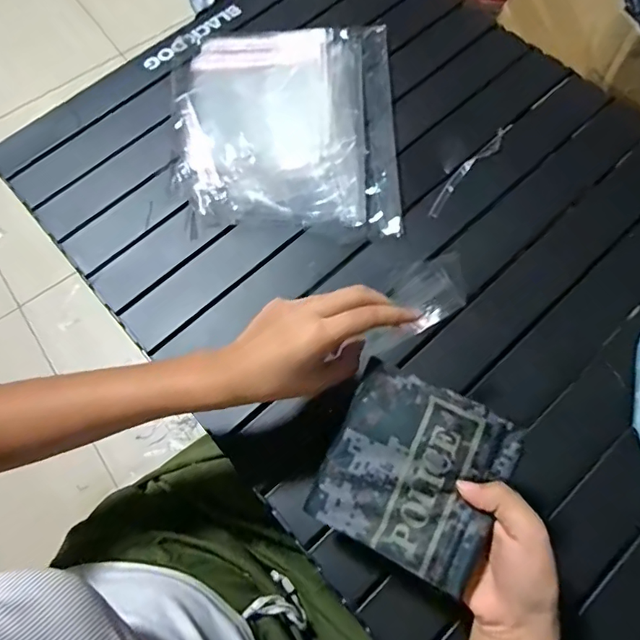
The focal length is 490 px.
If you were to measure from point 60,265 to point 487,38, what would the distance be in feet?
2.933

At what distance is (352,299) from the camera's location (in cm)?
35.0

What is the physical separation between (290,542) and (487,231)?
1.233 feet

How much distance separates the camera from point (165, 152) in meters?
0.571

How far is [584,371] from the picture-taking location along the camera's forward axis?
0.461 meters

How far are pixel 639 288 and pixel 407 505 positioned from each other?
1.093ft

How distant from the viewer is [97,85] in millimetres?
626

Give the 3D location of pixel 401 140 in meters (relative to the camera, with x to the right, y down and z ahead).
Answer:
(0.094, -0.206, 0.566)

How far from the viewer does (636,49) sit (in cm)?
56.1

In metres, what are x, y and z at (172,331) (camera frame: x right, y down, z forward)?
(-0.148, 0.011, 0.493)

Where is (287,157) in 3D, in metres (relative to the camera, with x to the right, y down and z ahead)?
(-0.037, -0.181, 0.549)

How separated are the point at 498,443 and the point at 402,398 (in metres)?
0.069

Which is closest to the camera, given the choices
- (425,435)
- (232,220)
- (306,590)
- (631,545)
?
(425,435)

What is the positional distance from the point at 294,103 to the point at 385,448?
16.58 inches

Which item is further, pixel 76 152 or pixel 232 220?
pixel 76 152

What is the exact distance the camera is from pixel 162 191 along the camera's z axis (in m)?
0.548

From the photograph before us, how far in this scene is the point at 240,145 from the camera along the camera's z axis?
0.544m

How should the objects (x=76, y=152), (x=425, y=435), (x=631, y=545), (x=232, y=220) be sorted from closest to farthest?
(x=425, y=435) < (x=631, y=545) < (x=232, y=220) < (x=76, y=152)

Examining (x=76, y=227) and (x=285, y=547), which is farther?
(x=76, y=227)

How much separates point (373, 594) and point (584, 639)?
163 millimetres

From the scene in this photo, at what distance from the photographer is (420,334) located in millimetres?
477

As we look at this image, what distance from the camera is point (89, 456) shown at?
90.3 cm

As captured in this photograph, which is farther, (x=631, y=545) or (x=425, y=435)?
(x=631, y=545)
